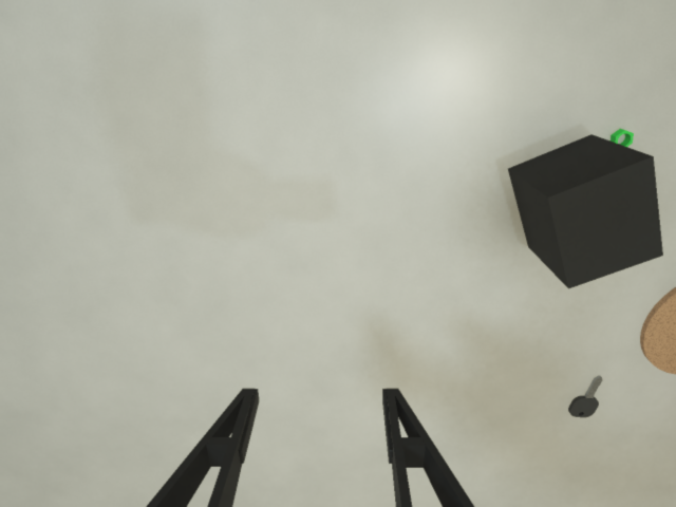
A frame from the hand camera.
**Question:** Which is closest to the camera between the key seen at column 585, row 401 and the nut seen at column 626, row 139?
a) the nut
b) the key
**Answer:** a

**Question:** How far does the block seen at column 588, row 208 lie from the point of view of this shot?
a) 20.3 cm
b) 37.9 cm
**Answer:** a

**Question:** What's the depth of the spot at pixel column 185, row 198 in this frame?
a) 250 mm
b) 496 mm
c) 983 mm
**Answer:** a

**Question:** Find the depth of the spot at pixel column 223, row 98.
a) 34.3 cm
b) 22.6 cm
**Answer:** b

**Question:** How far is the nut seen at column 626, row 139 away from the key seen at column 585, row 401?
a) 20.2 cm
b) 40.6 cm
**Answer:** a

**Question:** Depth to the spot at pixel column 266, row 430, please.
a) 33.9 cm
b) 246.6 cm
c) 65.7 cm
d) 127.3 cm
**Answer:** a

